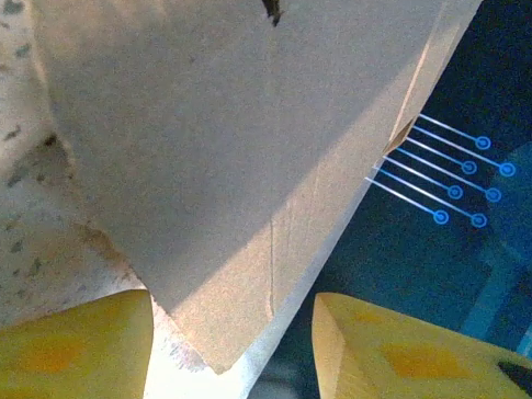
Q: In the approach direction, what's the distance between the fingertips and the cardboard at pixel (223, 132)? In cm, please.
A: 1.7 centimeters
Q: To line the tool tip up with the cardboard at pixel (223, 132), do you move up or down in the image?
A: up
